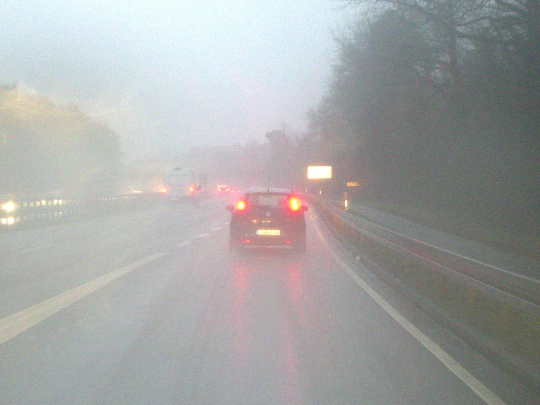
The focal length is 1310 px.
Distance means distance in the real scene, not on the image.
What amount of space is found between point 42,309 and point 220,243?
11.8 m

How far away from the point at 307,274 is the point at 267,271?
84 centimetres

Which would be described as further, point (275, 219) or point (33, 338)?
point (275, 219)

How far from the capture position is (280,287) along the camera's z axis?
2730cm

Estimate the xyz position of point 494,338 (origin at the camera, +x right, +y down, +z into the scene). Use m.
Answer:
(2.21, 1.33, 12.92)

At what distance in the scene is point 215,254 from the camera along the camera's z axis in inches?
1075

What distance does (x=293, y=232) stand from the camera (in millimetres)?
27306

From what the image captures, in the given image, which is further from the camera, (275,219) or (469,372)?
(275,219)

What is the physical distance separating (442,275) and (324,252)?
763 centimetres

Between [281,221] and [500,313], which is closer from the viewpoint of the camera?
[500,313]

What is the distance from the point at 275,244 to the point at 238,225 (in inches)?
34.3

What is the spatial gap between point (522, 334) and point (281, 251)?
14970mm

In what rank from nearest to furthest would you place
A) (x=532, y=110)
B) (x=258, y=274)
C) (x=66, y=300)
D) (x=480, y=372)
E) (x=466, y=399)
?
(x=466, y=399), (x=480, y=372), (x=66, y=300), (x=258, y=274), (x=532, y=110)

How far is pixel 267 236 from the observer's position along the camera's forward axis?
2717 centimetres

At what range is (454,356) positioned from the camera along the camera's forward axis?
1195cm

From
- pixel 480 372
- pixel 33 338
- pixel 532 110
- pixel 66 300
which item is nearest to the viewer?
pixel 480 372

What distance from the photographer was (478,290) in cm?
1750

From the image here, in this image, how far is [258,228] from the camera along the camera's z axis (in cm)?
2728

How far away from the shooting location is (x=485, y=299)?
54.6ft

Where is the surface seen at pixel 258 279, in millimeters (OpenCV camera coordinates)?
(-235, 1584, 27189)

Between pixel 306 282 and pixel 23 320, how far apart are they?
13.3m

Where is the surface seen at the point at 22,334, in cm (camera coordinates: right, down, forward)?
(-251, 133, 1328)

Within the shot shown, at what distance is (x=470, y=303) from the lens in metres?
15.7
